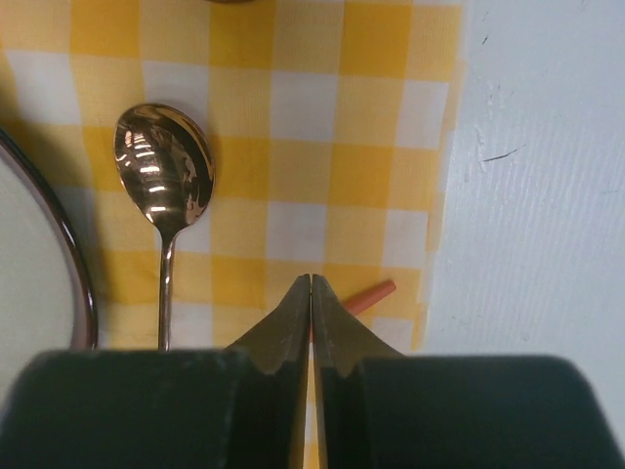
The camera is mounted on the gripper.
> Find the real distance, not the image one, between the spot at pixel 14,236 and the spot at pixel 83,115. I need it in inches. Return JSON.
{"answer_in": 2.4}
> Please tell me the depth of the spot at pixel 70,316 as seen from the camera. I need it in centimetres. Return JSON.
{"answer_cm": 17.2}
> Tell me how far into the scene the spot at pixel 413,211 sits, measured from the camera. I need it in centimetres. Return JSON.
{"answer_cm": 16.3}
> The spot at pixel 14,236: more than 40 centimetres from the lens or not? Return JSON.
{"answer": false}
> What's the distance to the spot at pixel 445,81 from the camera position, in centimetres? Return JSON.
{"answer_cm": 14.8}
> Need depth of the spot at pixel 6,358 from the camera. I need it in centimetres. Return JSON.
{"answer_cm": 17.9}
